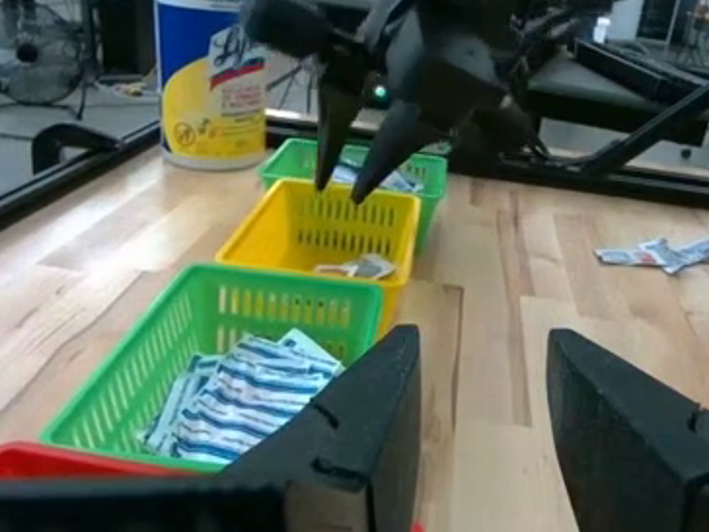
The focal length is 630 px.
**How do the spot at pixel (661,102) and the spot at pixel (476,509) compare, which is closer to the camera?**
the spot at pixel (476,509)

**Distance of the spot at pixel (637,308) relative to the spot at pixel (217,523) (centimetres)?**
roughly 51.0 cm

**Which is closer to the camera if you compare the spot at pixel (308,455) and the spot at pixel (597,301)?**
the spot at pixel (308,455)

**Judging by depth only, is the spot at pixel (217,523) nearer to the viewer than the spot at pixel (637,308)?**
yes

